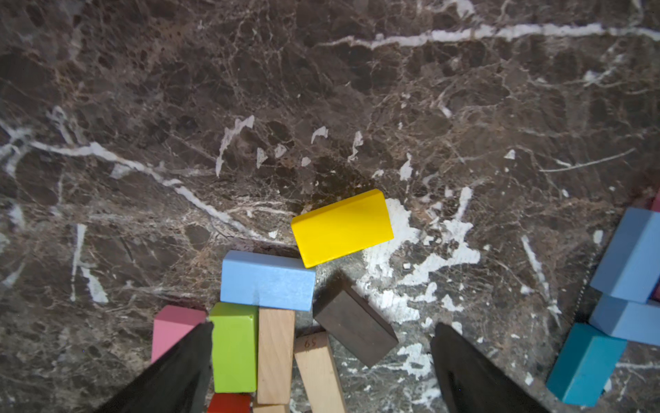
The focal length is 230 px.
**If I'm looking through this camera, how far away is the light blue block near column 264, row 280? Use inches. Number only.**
5.9

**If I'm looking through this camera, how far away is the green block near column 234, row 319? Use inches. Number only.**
6.1

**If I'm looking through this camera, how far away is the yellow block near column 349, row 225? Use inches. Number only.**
5.7

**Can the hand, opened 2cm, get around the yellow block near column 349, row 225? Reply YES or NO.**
NO

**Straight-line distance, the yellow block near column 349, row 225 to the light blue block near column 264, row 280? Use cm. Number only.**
6.4

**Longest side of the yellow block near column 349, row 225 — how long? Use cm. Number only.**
6.0

